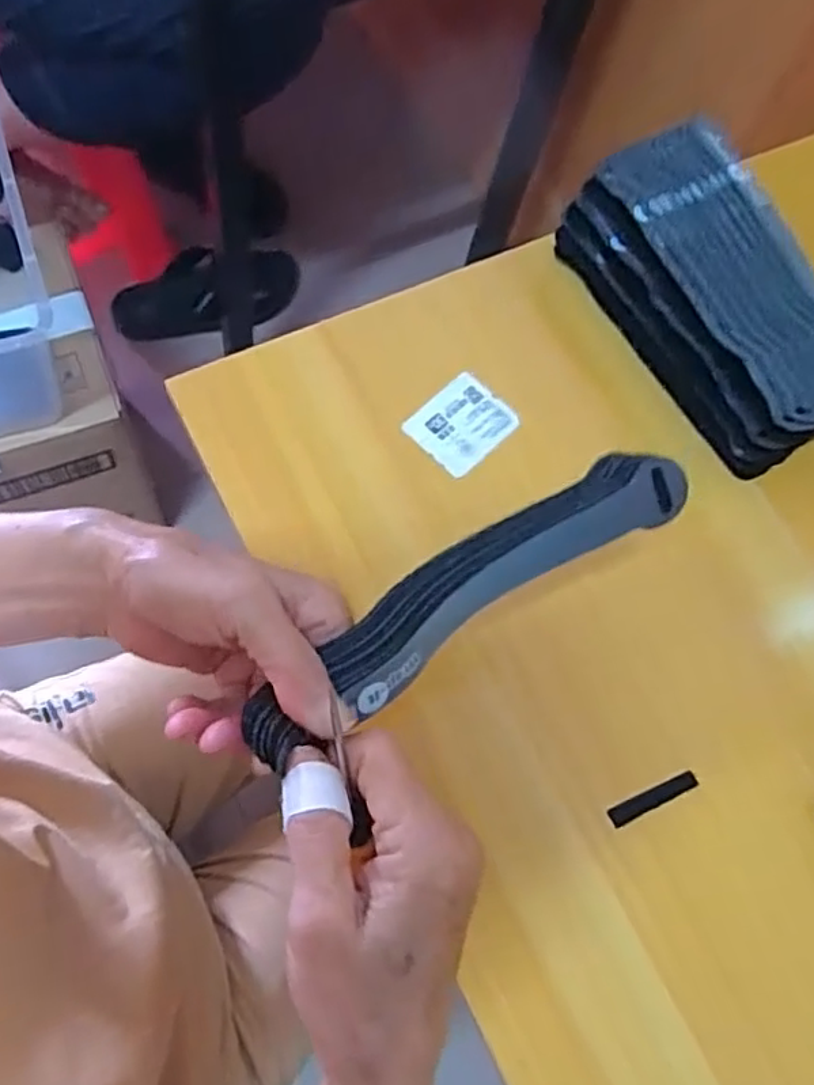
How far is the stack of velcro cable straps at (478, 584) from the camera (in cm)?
28.9
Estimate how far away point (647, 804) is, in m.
0.419
